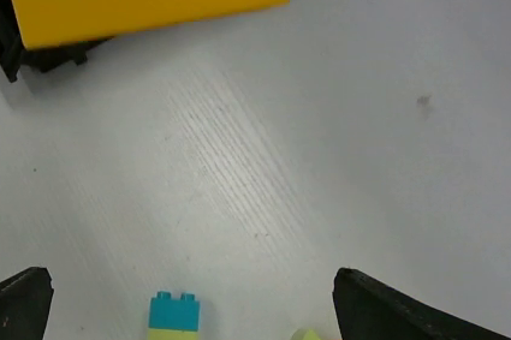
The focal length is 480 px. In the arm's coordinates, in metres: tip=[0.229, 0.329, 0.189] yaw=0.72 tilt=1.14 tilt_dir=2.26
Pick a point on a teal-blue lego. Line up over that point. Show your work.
Teal-blue lego: at (171, 315)
Going straight down, the gripper lands at: (180, 314)
Offset right in the picture ≈ -0.006 m
Offset up in the picture ≈ 0.000 m
Picture right, in the arm's axes = (cos(yaw), sin(yaw)) = (cos(0.72), sin(0.72)) = (0.752, 0.659)
Picture up, in the arm's axes = (-sin(yaw), cos(yaw)) = (-0.659, 0.752)
Move = offset right × picture right + offset up × picture up = -0.006 × (0.752, 0.659) + 0.000 × (-0.659, 0.752) = (-0.005, -0.004) m
New position = tip + move = (0.229, 0.329) + (-0.005, -0.004) = (0.224, 0.325) m
Length of the move = √((-0.005)² + (-0.004)²) = 0.006 m
Lined up before the move (within 0.02 m)? 0.006 < 0.02, so yes
